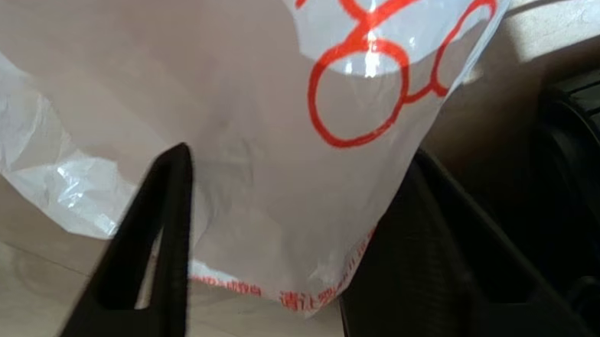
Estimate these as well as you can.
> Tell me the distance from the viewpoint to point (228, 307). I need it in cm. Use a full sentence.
The depth of point (228, 307) is 66.9 centimeters.
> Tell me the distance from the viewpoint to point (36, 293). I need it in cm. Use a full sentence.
The depth of point (36, 293) is 57.1 centimeters.
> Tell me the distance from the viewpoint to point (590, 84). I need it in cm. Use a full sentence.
The depth of point (590, 84) is 33.9 centimeters.
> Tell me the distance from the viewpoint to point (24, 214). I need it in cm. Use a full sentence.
The depth of point (24, 214) is 43.0 centimeters.
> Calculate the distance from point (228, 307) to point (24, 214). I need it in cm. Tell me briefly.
Straight-line distance, point (228, 307) to point (24, 214): 32.0 centimeters.
